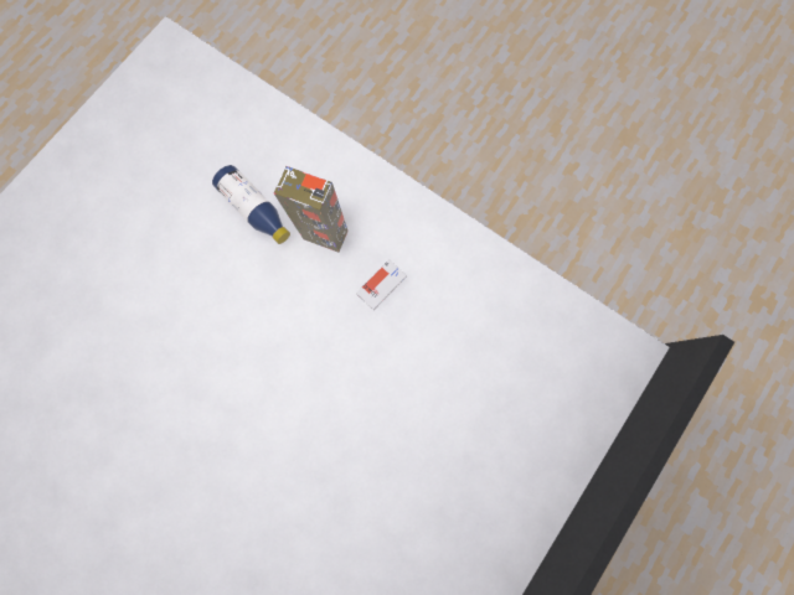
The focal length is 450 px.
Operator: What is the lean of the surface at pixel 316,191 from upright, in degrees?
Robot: 90
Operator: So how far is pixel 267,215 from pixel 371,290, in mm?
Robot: 226
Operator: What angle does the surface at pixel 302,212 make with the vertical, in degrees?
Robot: 0
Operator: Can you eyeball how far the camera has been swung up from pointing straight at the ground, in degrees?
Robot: 11
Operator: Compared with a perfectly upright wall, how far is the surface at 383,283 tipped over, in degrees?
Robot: 90
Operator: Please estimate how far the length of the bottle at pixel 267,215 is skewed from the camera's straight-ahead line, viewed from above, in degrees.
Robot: 44
